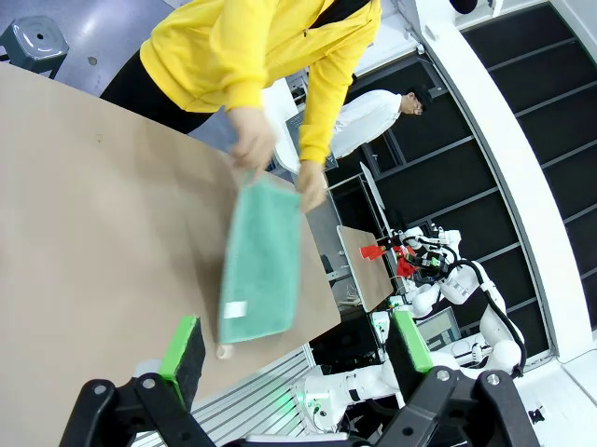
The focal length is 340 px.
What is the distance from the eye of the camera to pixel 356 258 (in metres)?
2.338

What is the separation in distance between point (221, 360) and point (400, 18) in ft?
15.552

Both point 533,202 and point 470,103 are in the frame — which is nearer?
point 533,202

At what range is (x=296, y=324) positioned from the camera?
0.940m

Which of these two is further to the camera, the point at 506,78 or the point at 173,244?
the point at 506,78

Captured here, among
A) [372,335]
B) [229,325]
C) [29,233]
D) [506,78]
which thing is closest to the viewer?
[29,233]

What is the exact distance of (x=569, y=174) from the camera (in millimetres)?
3074

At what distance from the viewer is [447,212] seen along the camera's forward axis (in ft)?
12.670

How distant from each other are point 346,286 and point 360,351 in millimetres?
656

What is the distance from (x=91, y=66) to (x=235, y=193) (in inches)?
60.35

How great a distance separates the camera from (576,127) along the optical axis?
9.823 ft

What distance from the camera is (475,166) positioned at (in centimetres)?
370.6

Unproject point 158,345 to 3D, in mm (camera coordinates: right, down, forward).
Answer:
(-227, 190, 495)

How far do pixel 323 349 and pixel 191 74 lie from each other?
1.946 m

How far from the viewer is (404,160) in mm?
4072

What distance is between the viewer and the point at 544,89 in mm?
3158

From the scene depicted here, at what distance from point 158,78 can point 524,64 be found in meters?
4.392

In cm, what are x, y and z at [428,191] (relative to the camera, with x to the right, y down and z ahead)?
(160.8, -46.4, 395.9)

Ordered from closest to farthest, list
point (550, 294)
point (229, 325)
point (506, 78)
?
point (229, 325) < point (550, 294) < point (506, 78)

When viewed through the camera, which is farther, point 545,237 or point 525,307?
point 525,307

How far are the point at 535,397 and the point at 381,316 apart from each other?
7.698 ft

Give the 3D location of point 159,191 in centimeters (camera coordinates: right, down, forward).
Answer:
(-28.0, -7.6, 64.2)

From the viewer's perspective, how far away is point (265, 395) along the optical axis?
2.927 ft
